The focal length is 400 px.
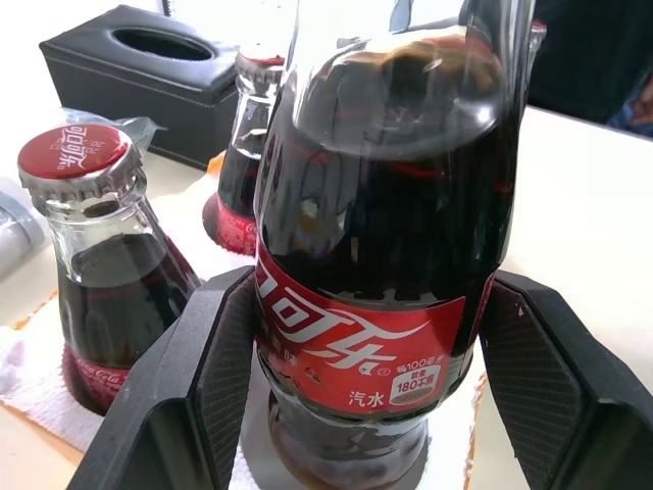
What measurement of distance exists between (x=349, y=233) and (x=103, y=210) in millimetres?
70

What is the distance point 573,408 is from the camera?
2.39 inches

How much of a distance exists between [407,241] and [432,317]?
0.016 m

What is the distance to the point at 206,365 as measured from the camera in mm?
65

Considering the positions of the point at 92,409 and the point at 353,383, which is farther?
the point at 92,409

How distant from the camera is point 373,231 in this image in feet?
0.218

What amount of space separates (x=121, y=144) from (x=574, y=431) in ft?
0.380

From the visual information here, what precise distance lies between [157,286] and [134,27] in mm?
384

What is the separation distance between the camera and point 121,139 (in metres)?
0.107

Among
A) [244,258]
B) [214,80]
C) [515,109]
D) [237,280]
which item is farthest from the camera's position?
[214,80]

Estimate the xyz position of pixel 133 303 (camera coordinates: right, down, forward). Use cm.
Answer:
(-5.7, 1.7, 11.9)

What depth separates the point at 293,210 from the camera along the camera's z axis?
0.238ft

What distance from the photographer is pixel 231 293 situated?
84 mm

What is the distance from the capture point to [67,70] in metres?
0.365

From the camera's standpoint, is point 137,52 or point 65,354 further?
point 137,52

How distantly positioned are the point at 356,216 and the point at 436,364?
0.117ft

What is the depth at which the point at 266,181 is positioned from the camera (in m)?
0.079

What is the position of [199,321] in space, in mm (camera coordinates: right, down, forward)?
(-23, 14, 73)

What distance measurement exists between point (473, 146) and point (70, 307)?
0.396ft

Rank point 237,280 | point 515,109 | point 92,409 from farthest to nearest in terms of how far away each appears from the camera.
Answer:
1. point 92,409
2. point 237,280
3. point 515,109

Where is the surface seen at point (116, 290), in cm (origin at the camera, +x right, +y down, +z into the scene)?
(-6.0, 1.3, 11.6)

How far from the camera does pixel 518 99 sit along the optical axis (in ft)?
0.218

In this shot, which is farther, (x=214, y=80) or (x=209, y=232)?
(x=214, y=80)
